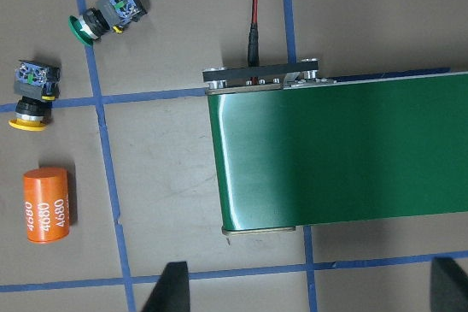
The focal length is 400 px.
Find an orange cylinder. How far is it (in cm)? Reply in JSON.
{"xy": [44, 184], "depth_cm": 46.1}
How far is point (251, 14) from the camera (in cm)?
46.2
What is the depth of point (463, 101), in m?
0.406
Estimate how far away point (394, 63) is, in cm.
47.1
